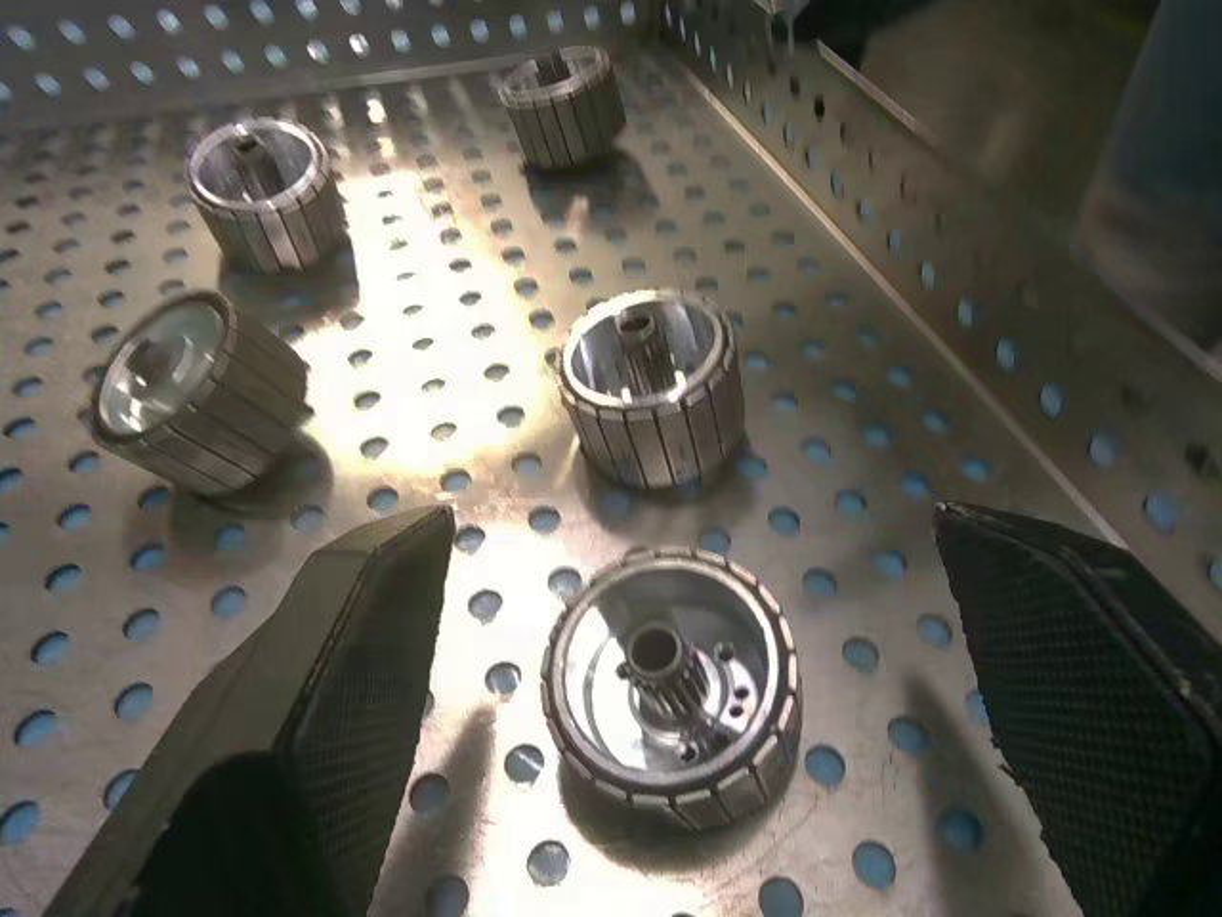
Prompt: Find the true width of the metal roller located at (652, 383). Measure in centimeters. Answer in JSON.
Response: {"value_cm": 3.7}

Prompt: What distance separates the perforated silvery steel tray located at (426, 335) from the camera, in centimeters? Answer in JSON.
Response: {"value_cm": 20.3}

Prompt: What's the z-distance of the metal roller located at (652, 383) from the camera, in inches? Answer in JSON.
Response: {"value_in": 6.2}

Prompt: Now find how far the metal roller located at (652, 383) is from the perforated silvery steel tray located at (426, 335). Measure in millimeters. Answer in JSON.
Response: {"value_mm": 76}

